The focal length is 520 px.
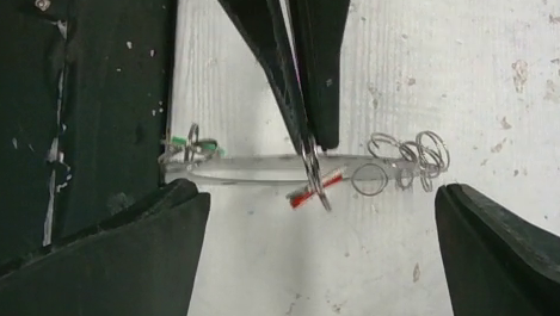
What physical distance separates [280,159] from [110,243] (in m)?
0.23

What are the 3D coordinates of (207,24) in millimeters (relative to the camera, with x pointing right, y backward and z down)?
(-46, -331, -85)

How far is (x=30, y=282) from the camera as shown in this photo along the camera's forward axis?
80mm

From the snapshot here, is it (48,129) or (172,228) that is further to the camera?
(48,129)

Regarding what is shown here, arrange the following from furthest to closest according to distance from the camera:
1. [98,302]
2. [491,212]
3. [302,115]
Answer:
[302,115] → [491,212] → [98,302]

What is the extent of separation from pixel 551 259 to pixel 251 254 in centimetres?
25.3

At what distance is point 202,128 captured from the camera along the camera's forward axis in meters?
0.33

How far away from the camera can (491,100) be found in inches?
12.97

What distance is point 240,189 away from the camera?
1.073ft

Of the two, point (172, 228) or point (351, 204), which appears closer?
point (172, 228)

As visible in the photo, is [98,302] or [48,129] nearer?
[98,302]

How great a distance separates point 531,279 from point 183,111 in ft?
0.90

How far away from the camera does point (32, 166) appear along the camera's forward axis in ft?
1.07

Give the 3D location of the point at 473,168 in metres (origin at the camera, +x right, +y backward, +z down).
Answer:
(0.126, -0.328, 0.007)

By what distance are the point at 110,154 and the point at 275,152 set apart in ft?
0.33

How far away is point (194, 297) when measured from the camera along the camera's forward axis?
32.5 cm

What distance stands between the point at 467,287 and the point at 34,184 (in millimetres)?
282

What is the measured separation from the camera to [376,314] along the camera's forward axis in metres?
0.32

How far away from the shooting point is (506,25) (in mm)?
332

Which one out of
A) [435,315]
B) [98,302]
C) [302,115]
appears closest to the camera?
[98,302]

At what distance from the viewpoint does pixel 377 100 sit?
1.080 ft

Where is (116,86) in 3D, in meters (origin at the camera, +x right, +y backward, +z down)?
(-0.100, -0.329, -0.045)

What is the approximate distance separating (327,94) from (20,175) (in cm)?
24.2
